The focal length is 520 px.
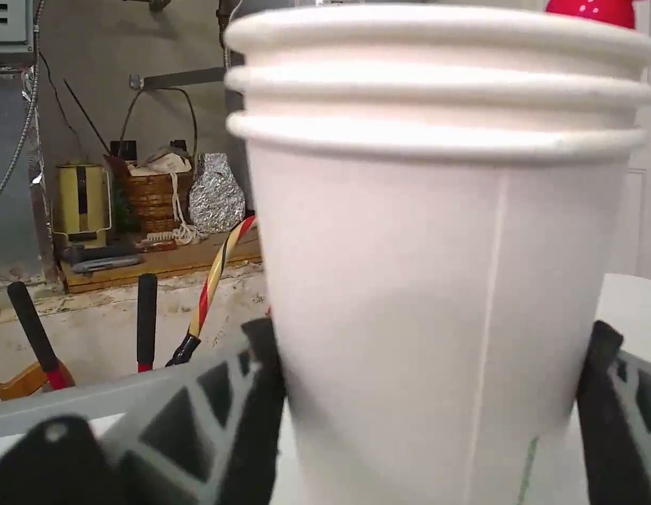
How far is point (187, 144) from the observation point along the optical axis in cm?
172.2

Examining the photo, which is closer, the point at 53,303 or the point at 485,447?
the point at 485,447

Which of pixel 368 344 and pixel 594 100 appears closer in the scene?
pixel 594 100

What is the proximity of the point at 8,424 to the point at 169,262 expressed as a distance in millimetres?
959

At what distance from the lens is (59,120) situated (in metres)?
1.622

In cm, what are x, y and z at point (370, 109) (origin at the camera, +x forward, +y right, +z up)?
(7.3, 0.6, 2.0)

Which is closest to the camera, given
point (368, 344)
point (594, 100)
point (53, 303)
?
point (594, 100)

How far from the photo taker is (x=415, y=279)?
0.263ft

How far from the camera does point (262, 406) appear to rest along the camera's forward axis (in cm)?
10.1

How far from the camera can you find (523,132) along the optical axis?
0.069 metres

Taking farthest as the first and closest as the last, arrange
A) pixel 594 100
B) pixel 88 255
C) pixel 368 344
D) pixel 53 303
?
1. pixel 88 255
2. pixel 53 303
3. pixel 368 344
4. pixel 594 100

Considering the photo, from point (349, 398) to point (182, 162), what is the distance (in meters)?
1.413

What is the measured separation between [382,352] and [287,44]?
5.2 centimetres

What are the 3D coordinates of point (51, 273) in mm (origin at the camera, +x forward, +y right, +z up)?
(1173, -596, -48)

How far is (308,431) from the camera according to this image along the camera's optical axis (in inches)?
4.34

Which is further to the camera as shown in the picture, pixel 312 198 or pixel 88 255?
pixel 88 255

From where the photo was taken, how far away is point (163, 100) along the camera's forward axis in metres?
1.718

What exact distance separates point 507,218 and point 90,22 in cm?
185.4

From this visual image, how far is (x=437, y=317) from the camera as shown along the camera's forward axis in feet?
0.270

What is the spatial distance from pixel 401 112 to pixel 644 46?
40 millimetres

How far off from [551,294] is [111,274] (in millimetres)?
1150

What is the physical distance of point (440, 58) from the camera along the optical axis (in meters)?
0.068

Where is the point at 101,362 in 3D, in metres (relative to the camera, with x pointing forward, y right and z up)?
(1.083, -0.447, -0.218)
